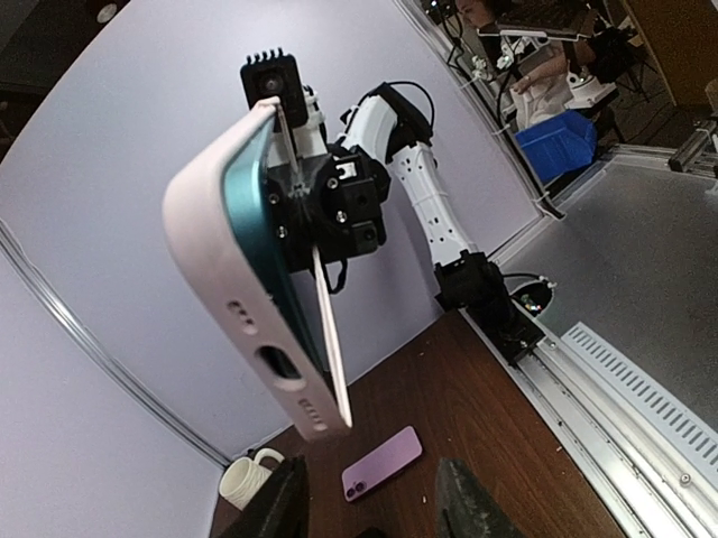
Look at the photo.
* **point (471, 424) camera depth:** 48.7 cm
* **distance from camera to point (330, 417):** 8.0 cm
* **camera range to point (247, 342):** 6.5 cm
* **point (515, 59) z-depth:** 63.6 cm
